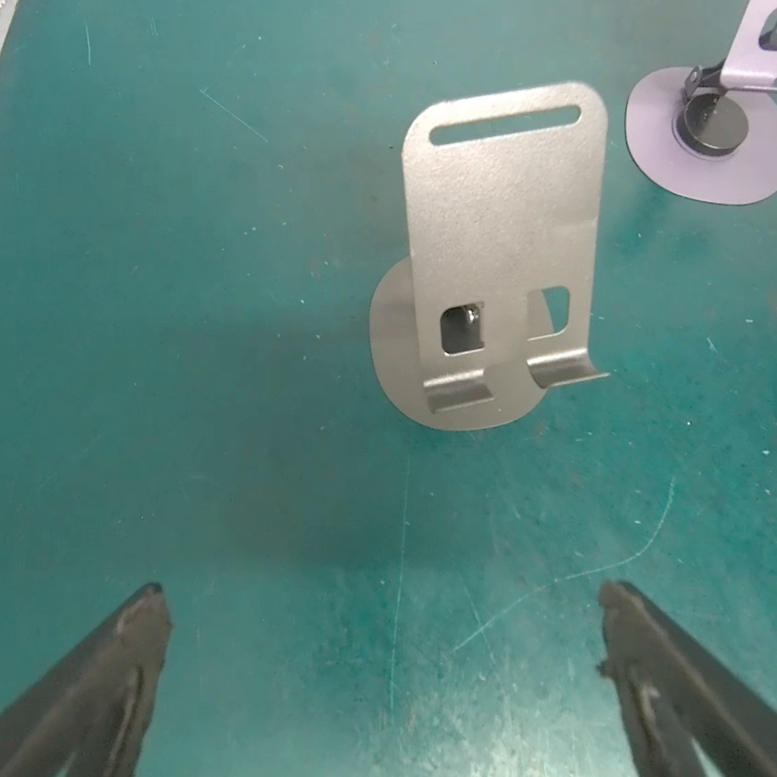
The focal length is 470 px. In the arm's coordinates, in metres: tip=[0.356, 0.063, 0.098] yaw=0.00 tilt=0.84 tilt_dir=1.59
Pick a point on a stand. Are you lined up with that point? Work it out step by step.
Stand: at (504, 238)
Spot straight below the gripper: (384, 588)
Error right in the image: about 0.037 m
Error up in the image: about 0.092 m
Image right, in the arm's axes = (cos(yaw), sin(yaw)) = (cos(0.00), sin(0.00)) = (1.000, 0.000)
Image up, in the arm's axes = (-sin(yaw), cos(yaw)) = (0.000, 1.000)
Move = error right * image right + error up * image up = 0.037 * (1.000, 0.000) + 0.092 * (0.000, 1.000) = (0.037, 0.092) m
New position = tip + move = (0.356, 0.063) + (0.037, 0.092) = (0.393, 0.155) m
Distance to move = sqrt(0.037^2 + 0.092^2) = 0.099 m
Lined up (within 0.02 m)? 0.099 >= 0.02, so no
